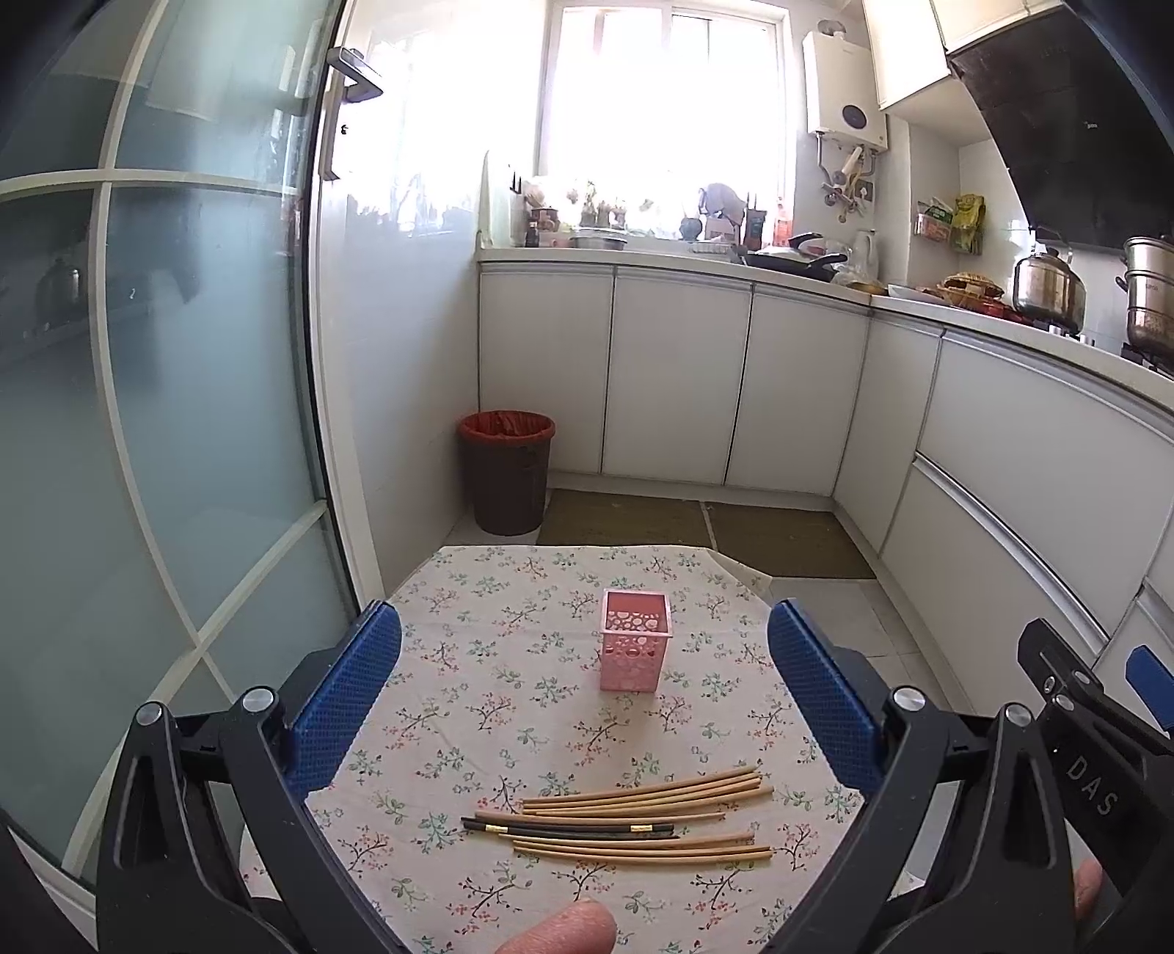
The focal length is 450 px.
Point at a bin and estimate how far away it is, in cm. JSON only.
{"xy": [503, 445], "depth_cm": 112.2}
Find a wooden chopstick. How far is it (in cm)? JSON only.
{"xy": [731, 773], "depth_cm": 37.9}
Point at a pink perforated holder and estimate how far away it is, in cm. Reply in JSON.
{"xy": [637, 634], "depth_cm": 44.8}
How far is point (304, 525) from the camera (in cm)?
44.4
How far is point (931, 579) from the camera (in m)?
0.807
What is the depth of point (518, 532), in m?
1.274
